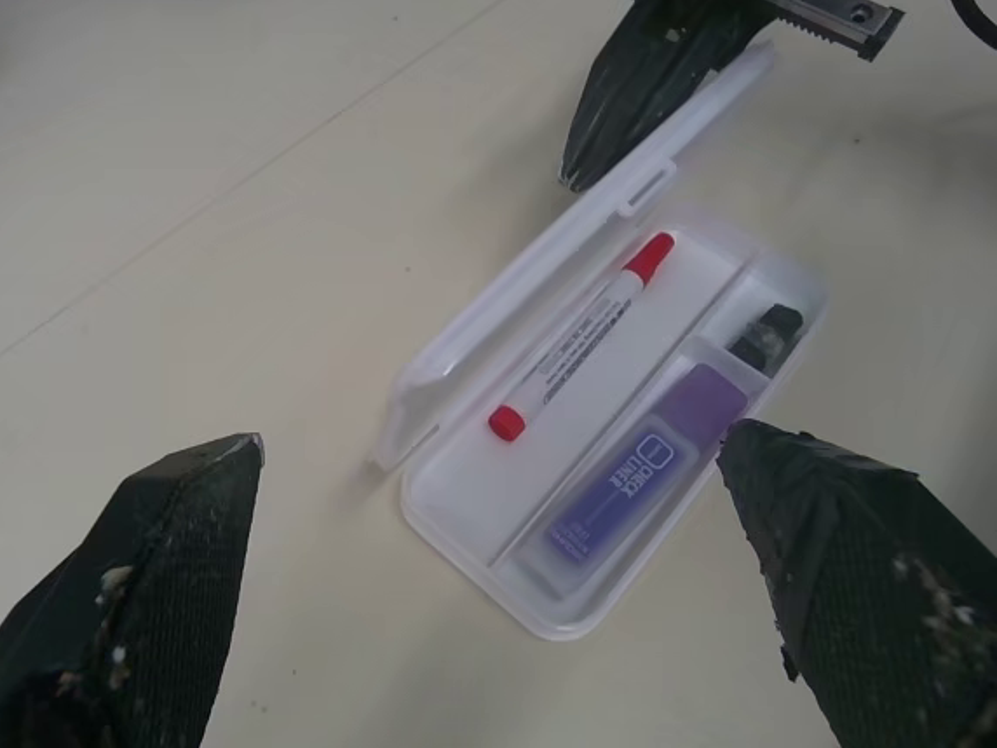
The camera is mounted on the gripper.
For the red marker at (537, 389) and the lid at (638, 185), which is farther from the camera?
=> The red marker is further away.
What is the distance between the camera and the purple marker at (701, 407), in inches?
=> About 10.3 inches.
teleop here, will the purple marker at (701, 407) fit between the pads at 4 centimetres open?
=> Yep.
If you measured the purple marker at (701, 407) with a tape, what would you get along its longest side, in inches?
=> Somewhere around 4.1 inches.
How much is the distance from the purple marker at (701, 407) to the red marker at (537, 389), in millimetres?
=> Close to 62 millimetres.
